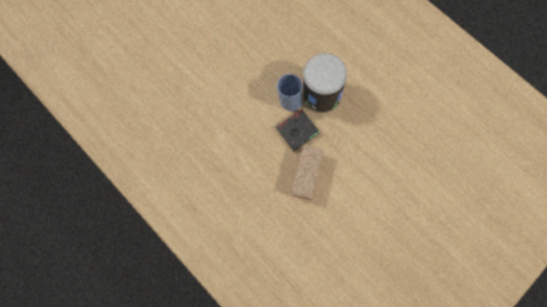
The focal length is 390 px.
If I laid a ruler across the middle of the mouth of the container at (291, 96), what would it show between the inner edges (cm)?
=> 4.2
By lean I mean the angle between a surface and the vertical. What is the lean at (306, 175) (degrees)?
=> 90
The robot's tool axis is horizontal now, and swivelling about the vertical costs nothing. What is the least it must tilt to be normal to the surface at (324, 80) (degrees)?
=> 90
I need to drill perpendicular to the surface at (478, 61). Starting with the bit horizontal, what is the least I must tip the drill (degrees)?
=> 90
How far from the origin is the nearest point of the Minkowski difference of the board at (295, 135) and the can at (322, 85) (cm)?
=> 1.3
